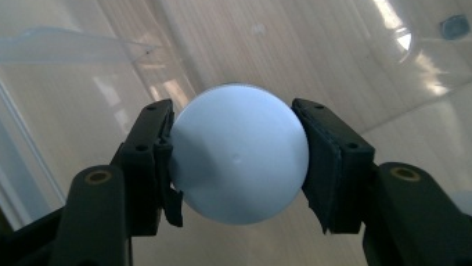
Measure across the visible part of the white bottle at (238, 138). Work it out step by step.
Actual span ≈ 3.7 cm
Edge pixels: (238, 85), (238, 223)
Span in the image = 223 − 85 = 138 px
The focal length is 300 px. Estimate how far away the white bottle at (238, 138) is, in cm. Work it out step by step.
Depth = focal length × actual span ÷ span in the image = 300 × 3.7 ÷ 138 = 8.0 cm
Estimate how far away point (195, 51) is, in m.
0.16
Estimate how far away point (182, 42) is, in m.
0.16
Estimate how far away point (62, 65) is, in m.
0.17
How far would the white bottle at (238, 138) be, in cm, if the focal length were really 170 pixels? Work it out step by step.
Depth = focal length × actual span ÷ span in the image = 170 × 3.7 ÷ 138 = 4.6 cm
